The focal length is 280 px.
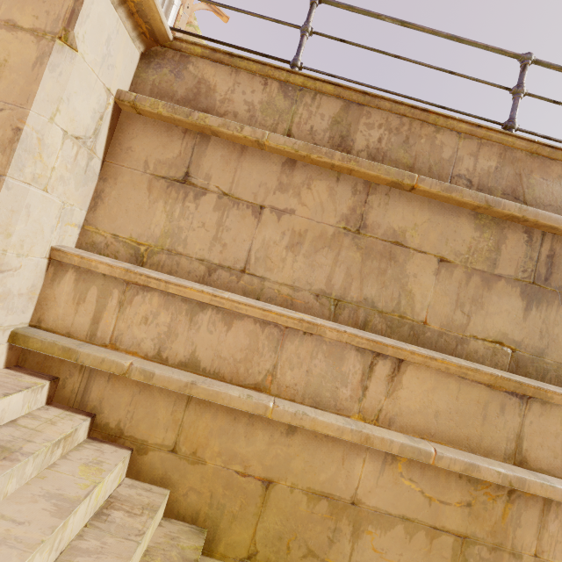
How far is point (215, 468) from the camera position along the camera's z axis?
7.07 feet

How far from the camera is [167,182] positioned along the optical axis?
2.49 m

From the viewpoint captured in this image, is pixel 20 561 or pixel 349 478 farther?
pixel 349 478

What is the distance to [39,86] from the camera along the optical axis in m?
1.86

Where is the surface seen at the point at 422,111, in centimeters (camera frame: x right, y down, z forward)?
(129, -154, 255)

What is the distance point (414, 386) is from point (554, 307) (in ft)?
4.96

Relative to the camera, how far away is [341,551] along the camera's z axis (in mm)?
2135

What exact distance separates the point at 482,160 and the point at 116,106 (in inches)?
130

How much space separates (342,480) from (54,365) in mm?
2395

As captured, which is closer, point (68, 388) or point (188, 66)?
point (68, 388)

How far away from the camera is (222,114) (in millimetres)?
2543

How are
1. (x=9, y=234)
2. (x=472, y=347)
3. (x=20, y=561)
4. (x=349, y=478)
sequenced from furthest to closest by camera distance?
(x=472, y=347)
(x=349, y=478)
(x=9, y=234)
(x=20, y=561)

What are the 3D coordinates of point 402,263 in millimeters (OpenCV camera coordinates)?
(1076, -152, 2486)

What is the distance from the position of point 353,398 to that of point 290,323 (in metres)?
0.77

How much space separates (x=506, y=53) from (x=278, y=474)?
4340 millimetres

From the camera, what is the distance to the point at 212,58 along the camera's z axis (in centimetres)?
256

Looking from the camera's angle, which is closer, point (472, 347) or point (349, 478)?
point (349, 478)

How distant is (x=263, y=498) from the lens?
2.15 metres

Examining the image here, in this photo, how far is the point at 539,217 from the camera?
241 cm

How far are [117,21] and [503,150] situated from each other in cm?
345

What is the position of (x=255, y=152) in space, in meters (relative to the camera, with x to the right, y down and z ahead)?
(-0.23, -1.16, 2.53)

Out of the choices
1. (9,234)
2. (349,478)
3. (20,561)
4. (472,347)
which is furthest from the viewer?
(472,347)

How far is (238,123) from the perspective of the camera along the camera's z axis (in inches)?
95.1
